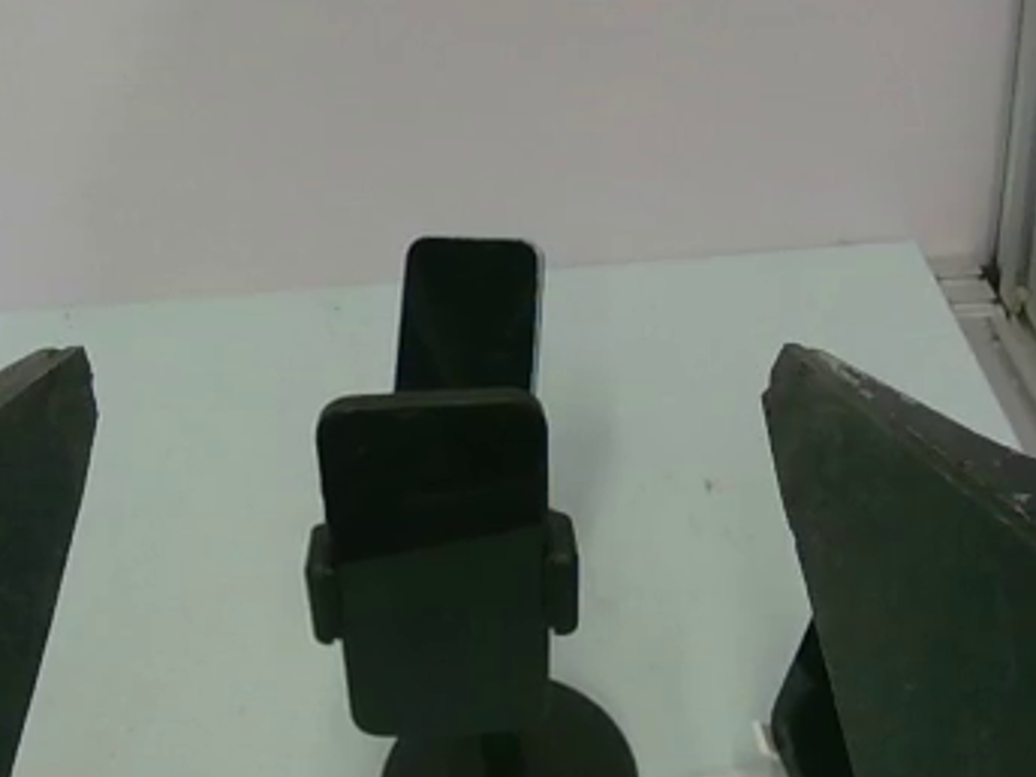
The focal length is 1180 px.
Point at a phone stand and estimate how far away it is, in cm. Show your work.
Position in the image: (444, 573)
Edge pixels: (348, 685), (575, 626)
Apparent size = √((575 − 348)² + (685 − 626)²) = 235 px
True size ≈ 8.4 cm
Depth = focal length × true size / apparent size = 1180 × 8.4 / 235 = 42.2 cm
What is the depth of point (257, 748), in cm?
54.6
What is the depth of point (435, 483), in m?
0.374
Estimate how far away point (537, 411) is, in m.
0.366
